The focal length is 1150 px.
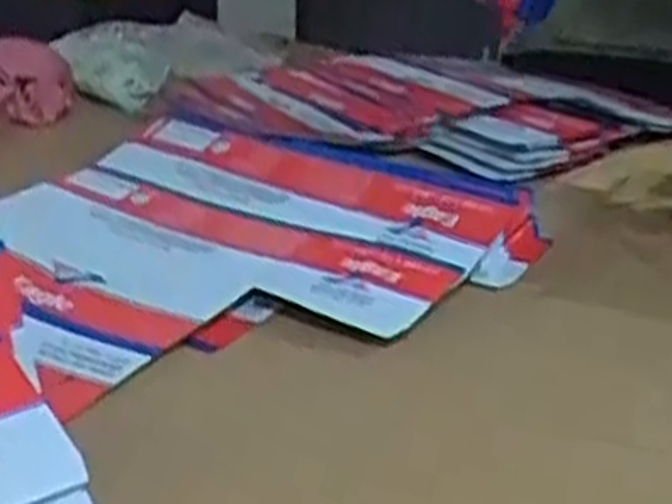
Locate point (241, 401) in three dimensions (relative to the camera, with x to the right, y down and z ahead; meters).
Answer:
(-0.065, 0.103, 0.792)

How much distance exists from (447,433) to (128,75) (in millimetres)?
527

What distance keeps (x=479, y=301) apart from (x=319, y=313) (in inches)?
4.84

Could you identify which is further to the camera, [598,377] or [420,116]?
[420,116]

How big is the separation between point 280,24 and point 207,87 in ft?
3.86

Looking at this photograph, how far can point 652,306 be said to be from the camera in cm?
77.8

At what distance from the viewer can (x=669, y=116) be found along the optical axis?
1.07m

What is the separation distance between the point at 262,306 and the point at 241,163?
18.5 centimetres

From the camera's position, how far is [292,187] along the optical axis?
0.86 metres

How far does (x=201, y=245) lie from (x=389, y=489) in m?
0.22

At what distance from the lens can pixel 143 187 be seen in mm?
859

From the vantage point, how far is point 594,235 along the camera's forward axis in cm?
90.9

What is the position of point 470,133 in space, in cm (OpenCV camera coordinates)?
(11.8, -10.4, 101.0)

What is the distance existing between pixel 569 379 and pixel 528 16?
0.41 m

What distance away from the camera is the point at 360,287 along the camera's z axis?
75.3 cm

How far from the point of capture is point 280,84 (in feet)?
3.55

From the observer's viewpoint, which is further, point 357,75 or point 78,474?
point 357,75

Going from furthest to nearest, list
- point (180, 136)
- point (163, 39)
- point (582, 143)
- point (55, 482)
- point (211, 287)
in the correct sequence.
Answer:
point (163, 39), point (582, 143), point (180, 136), point (211, 287), point (55, 482)

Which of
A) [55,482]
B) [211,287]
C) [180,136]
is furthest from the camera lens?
[180,136]

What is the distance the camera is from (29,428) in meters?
0.52

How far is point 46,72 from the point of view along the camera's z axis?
43.92 inches

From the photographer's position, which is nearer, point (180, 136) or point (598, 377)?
point (598, 377)

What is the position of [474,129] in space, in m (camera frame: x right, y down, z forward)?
(0.121, -0.107, 1.010)
